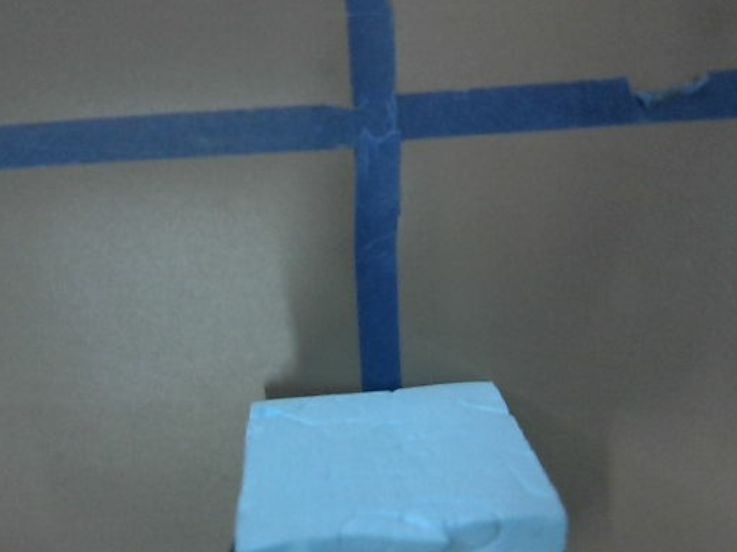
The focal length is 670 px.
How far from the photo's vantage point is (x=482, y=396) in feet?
0.51

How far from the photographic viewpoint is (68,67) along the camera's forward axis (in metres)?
0.15

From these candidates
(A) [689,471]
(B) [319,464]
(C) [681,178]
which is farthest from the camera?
(A) [689,471]

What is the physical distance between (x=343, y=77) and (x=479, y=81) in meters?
0.03

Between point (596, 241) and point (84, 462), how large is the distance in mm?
144

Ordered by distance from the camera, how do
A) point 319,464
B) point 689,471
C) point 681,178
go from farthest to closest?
1. point 689,471
2. point 681,178
3. point 319,464

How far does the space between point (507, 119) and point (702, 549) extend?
12.6cm

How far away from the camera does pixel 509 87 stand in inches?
5.82

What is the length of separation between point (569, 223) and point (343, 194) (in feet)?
0.17

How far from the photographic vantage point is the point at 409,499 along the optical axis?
0.389 feet

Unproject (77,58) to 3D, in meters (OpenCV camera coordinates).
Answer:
(-0.064, -0.048, 0.148)

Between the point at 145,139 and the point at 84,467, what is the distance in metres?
0.09

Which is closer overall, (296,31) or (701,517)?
(296,31)

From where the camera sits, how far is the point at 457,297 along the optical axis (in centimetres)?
16.2

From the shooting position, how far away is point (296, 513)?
117 millimetres

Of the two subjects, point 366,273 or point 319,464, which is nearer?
point 319,464

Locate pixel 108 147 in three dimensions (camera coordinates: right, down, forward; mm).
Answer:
(-60, -30, 154)

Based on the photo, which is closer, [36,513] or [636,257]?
[636,257]

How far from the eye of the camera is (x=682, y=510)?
177mm

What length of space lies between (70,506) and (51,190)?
89mm

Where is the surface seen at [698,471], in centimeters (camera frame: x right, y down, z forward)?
(8.4, 5.0, 17.4)

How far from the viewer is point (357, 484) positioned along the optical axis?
4.89 inches

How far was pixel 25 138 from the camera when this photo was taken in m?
0.15
